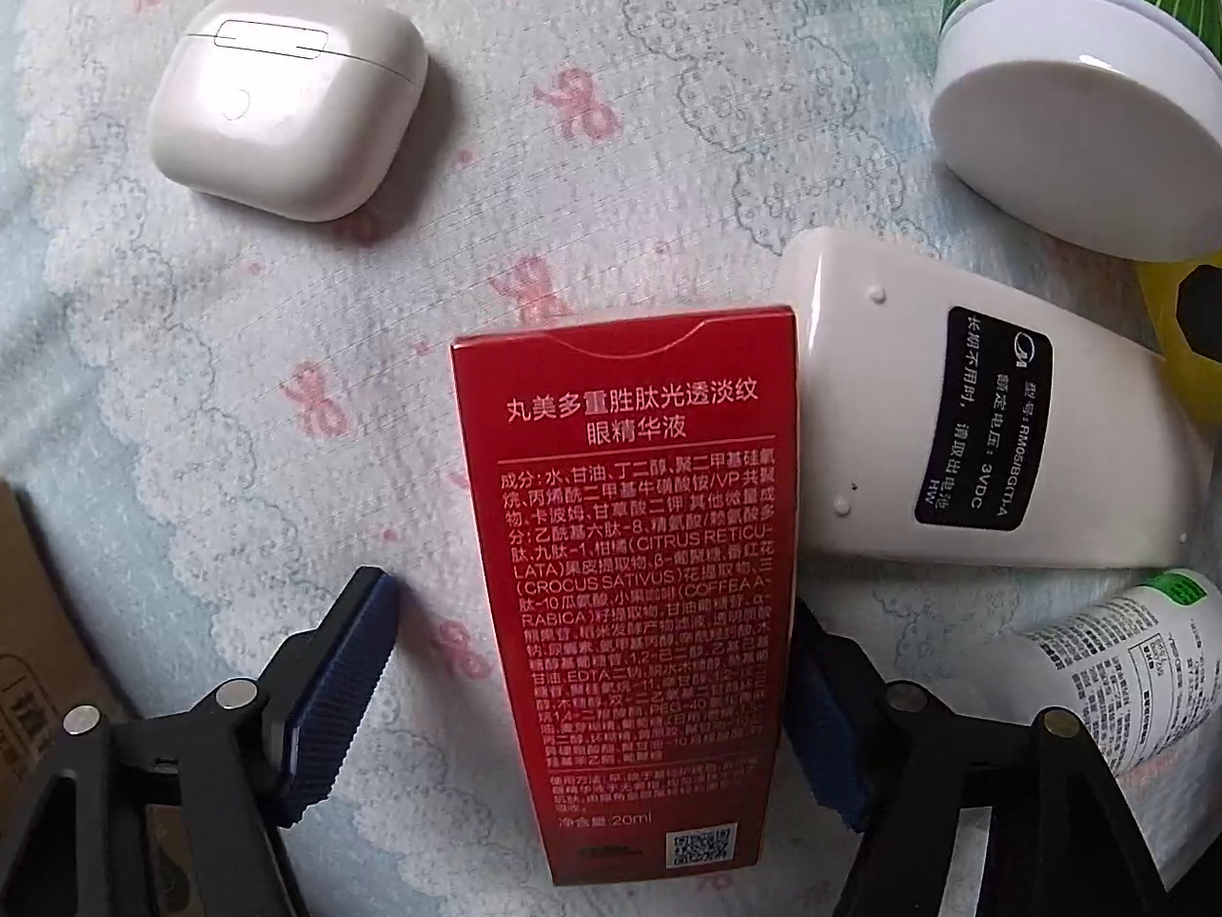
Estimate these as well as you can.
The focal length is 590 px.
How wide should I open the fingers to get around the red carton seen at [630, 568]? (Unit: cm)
approx. 5.0cm
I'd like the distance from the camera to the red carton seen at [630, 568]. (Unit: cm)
approx. 9.1cm
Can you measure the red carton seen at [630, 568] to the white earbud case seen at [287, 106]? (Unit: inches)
approx. 3.9in
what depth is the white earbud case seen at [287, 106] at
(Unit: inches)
approx. 3.2in
